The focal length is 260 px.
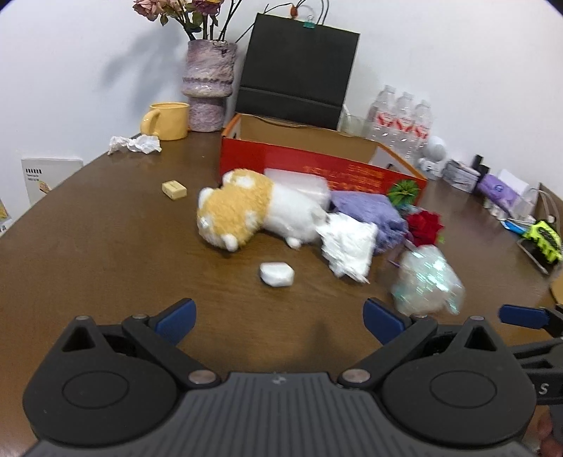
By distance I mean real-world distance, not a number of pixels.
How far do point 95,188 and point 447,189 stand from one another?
33.50 inches

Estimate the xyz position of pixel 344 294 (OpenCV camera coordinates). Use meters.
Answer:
(0.059, 0.054, 0.236)

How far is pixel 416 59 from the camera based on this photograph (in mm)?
570

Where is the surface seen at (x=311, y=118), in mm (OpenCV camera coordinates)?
(76, -284, 588)

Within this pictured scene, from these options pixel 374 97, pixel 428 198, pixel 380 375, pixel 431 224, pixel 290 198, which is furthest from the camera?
pixel 374 97

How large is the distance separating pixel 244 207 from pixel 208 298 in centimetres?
8.9

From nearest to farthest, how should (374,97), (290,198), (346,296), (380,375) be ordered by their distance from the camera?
(380,375) → (346,296) → (290,198) → (374,97)

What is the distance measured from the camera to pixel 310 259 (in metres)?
0.269

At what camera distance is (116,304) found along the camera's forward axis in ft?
0.572

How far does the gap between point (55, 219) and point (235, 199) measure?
0.237 m

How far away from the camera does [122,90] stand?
0.615 metres

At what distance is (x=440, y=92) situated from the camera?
2.029ft

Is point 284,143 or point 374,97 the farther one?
point 374,97

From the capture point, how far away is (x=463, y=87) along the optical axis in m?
0.595

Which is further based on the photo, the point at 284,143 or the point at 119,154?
the point at 284,143

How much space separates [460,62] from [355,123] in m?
0.446

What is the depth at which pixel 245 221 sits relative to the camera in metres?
0.240

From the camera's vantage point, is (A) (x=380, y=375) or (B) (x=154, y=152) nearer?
(A) (x=380, y=375)

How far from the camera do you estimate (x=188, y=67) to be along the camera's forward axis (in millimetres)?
508

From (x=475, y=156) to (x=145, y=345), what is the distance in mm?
1045

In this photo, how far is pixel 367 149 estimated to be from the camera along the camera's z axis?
567 mm

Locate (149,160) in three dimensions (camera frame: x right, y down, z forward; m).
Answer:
(-0.233, -0.134, 0.413)

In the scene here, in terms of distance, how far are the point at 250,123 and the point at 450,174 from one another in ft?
2.170
